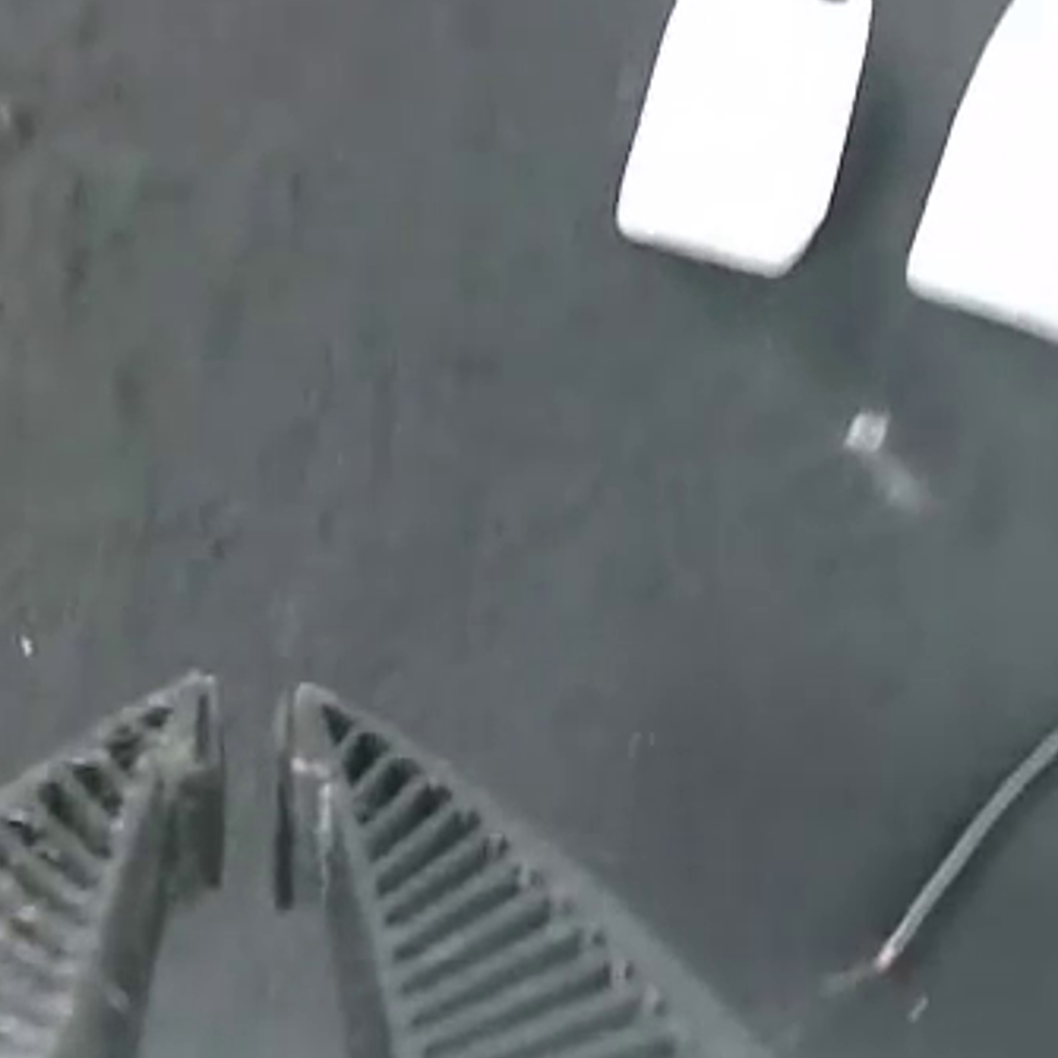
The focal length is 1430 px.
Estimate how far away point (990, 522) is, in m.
0.21
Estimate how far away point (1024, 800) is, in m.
0.19
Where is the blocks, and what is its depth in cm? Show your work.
Position in the image: (746, 99)
Edge pixels: (657, 60), (852, 114)
Apparent size = √((852 − 657)² + (114 − 60)²) = 202 px
True size ≈ 3.2 cm
Distance from the camera = focal length × true size ÷ apparent size = 1430 × 3.2 ÷ 202 = 22.7 cm
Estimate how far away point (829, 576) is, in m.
0.20
